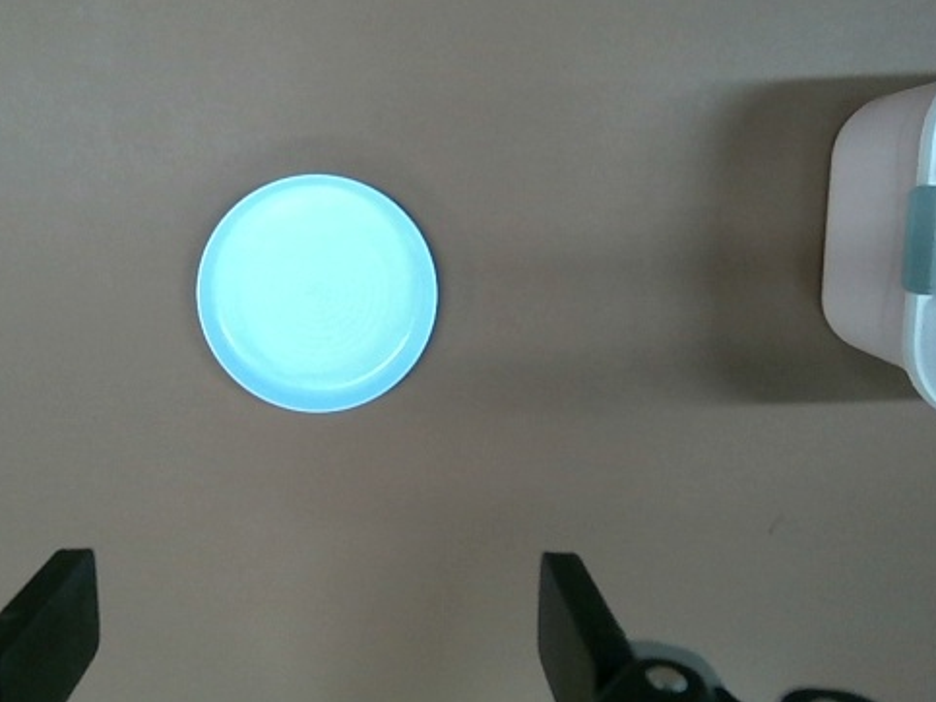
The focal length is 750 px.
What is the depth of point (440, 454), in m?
0.623
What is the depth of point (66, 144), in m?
0.579
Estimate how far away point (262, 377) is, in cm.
60.2
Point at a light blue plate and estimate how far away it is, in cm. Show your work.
Position in the image: (316, 272)
Edge pixels: (198, 293), (436, 293)
Apparent size = 436 - 198 = 238 px
Real size ≈ 18.5 cm
Depth = focal length * real size / apparent size = 750 * 18.5 / 238 = 58.3 cm
